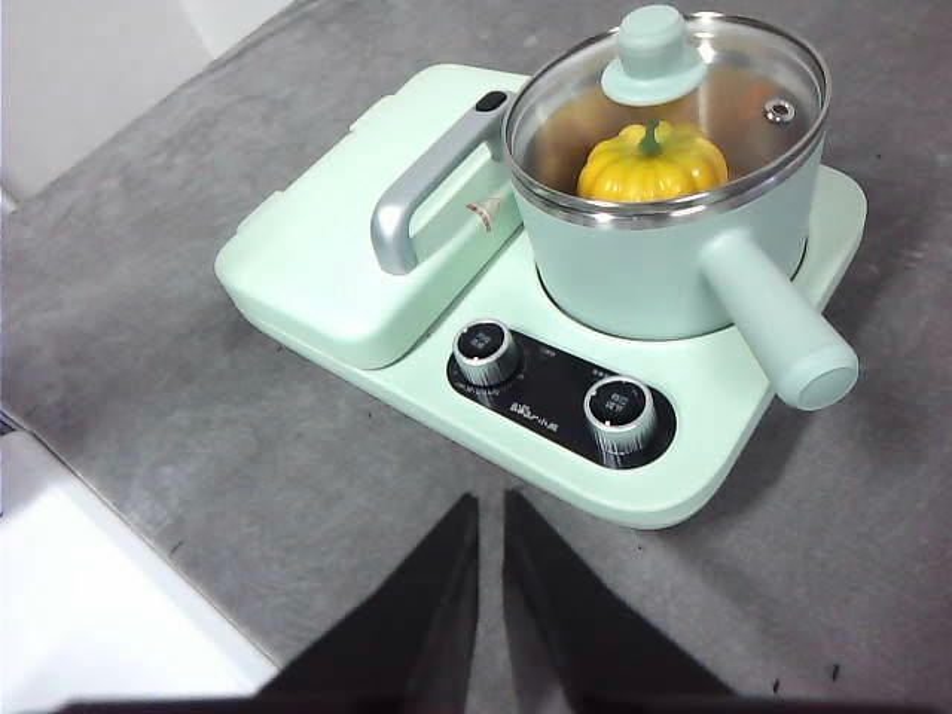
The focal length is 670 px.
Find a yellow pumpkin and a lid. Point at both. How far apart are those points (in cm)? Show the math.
Yellow pumpkin: at (659, 162), depth ≈ 36.4 cm
Lid: at (735, 78), depth ≈ 34.7 cm
Gap across the image ≈ 5.2 cm
Depth gap = 36.4 - 34.7 = 1.7 cm
Distance = sqrt(gap across the image^2 + depth gap^2) = sqrt(5.2^2 + 1.7^2) = 5.5 cm
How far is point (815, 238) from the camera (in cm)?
37.2
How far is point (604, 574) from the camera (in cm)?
34.4
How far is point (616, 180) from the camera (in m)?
0.37
